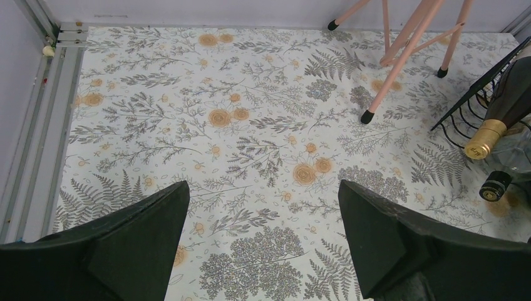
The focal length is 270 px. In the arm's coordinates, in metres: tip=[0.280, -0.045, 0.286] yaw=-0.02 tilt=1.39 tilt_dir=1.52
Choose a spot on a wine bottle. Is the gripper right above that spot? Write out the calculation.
Wine bottle: at (510, 105)
Where the gripper would land: (236, 260)
Error right in the image ~ 0.384 m
Error up in the image ~ 0.198 m
Image right, in the arm's axes = (cos(yaw), sin(yaw)) = (cos(-0.02), sin(-0.02)) = (1.000, -0.020)
Image up, in the arm's axes = (-sin(yaw), cos(yaw)) = (0.020, 1.000)
Move = error right * image right + error up * image up = 0.384 * (1.000, -0.020) + 0.198 * (0.020, 1.000) = (0.388, 0.190) m
Goal = tip + move = (0.280, -0.045) + (0.388, 0.190) = (0.668, 0.145) m
Length of the move = sqrt(0.388**2 + 0.190**2) = 0.432 m
Lined up (within 0.02 m)? 0.432 >= 0.02, so no
